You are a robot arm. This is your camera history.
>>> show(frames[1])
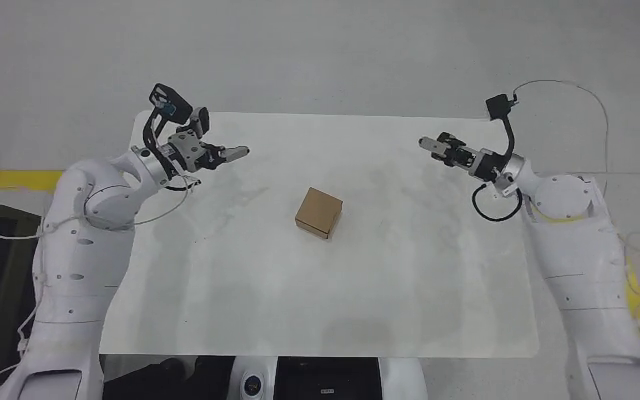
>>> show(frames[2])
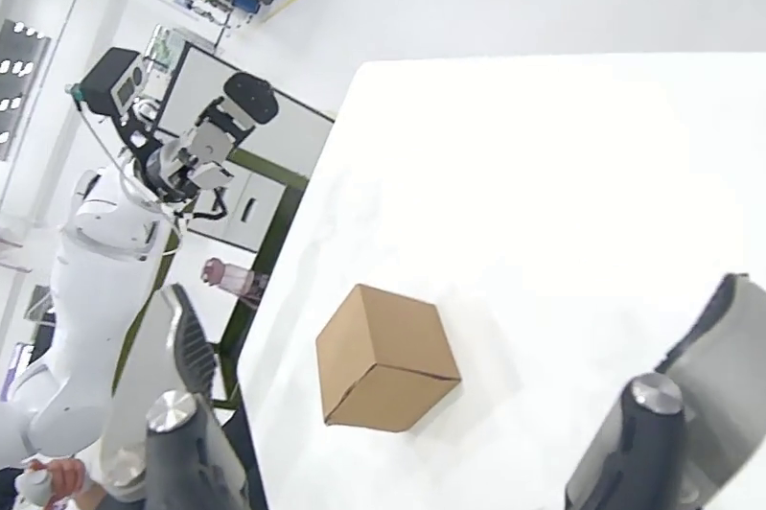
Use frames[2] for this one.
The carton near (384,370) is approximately 123 mm in width.
